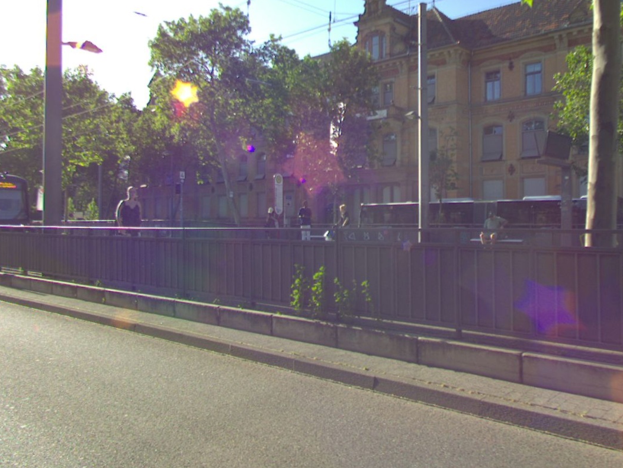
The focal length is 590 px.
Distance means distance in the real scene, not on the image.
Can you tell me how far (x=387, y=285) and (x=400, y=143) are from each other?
41911mm

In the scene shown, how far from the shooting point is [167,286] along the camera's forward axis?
8423 mm

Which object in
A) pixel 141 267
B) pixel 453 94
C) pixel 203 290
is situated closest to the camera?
pixel 203 290

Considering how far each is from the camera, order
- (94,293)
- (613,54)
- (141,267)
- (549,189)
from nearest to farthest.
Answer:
1. (613,54)
2. (141,267)
3. (94,293)
4. (549,189)

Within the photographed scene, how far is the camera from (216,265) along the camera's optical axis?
7568mm

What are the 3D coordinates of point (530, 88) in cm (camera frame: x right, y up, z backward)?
(1646, 1059, -4295)

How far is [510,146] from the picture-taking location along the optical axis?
42160 millimetres

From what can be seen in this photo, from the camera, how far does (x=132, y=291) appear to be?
902 centimetres

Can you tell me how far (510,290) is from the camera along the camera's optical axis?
4732mm

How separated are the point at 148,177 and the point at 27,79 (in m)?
24.2

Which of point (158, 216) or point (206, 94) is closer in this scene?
point (206, 94)

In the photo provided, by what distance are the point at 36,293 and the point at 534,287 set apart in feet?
31.0

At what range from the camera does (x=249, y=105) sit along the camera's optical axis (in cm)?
3901

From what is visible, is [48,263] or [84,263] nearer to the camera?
[84,263]

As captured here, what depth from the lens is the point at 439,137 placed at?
145 feet

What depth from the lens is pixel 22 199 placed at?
28.6 metres

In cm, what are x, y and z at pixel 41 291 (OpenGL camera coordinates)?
(-487, -99, -1114)

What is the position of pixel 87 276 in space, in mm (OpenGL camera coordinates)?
(-3670, -674, -10091)

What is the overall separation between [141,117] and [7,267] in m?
43.7

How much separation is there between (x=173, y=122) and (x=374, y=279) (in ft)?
126

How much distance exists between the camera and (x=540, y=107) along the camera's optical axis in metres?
40.4

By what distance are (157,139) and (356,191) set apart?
679 inches
